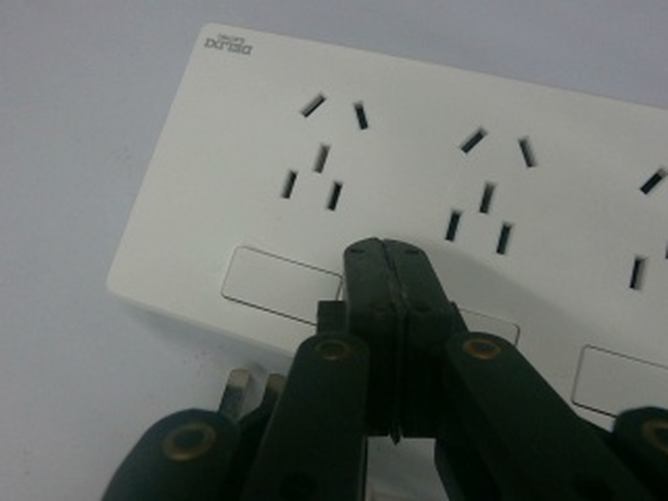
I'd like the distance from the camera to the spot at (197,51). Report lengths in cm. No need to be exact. 13 centimetres.
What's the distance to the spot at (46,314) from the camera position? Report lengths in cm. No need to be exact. 15 centimetres.
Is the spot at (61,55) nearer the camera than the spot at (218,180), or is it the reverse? The spot at (218,180).
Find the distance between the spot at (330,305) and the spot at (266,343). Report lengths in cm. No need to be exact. 3 centimetres.
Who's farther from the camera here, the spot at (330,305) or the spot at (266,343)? The spot at (266,343).
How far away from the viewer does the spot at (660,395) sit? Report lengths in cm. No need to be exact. 10 centimetres.
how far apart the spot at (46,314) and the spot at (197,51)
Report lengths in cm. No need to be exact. 10 centimetres.
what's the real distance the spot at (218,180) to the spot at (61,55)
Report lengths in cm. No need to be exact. 10 centimetres.
